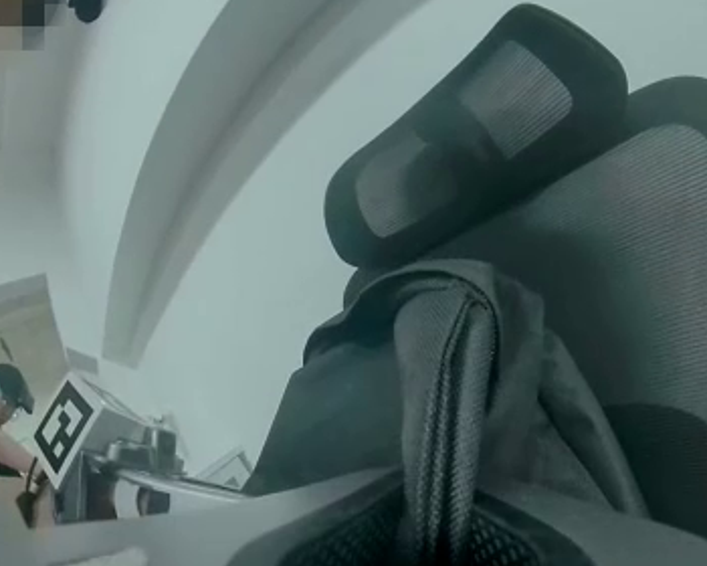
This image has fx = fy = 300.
Which is the more faraway one, point (x=245, y=237) or point (x=358, y=89)? point (x=245, y=237)
460 mm: is point (x=572, y=142) farther than that from the camera? (yes/no) no
What's the range from the camera to point (x=600, y=263), in millimeters? 233 mm
Please report the distance between the lens and point (x=659, y=379). Answer in millimeters. 184 mm
